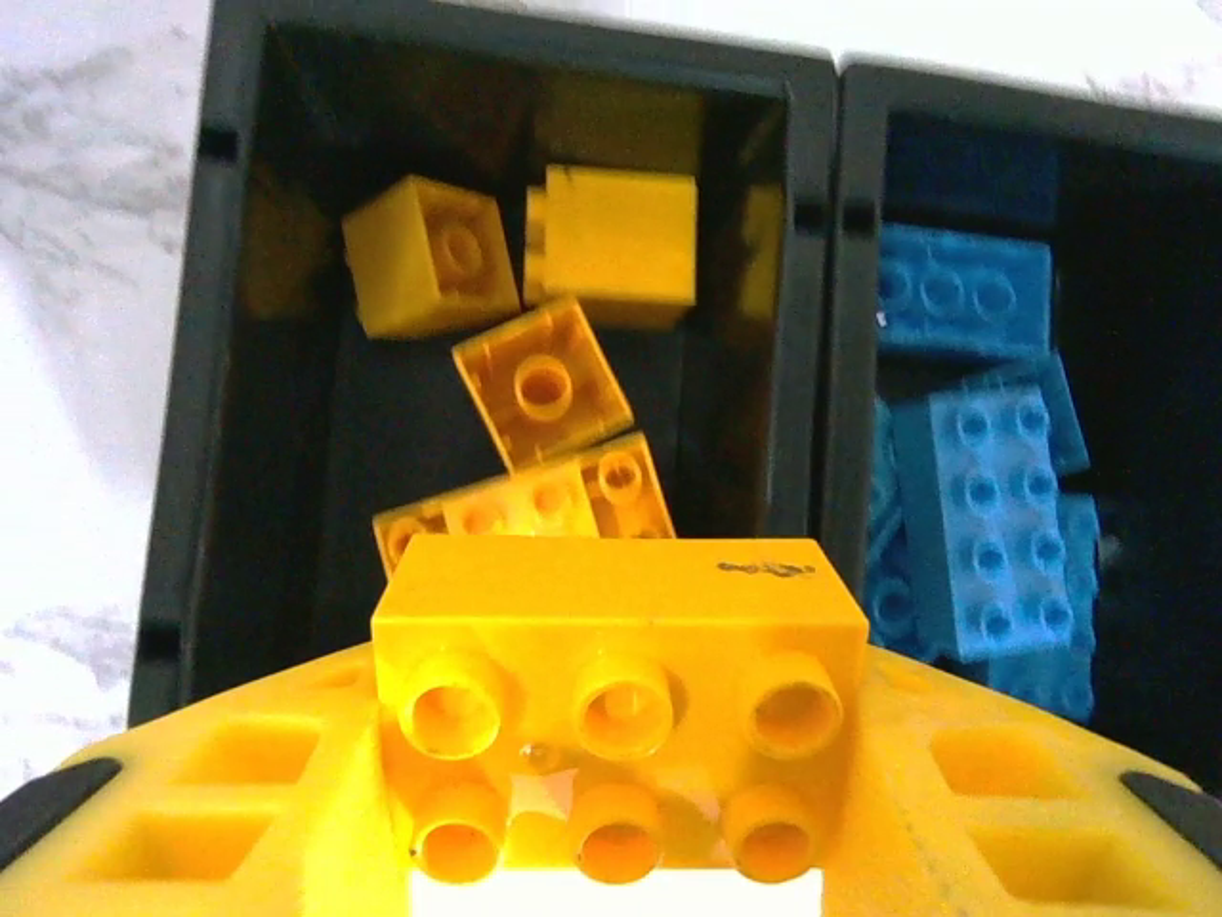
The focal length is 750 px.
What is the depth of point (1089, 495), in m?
0.216
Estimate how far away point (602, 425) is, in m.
0.174
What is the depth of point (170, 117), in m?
0.209
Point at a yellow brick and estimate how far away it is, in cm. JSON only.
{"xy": [537, 373], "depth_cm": 17.5}
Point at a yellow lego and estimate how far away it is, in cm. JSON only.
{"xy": [426, 243], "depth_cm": 18.2}
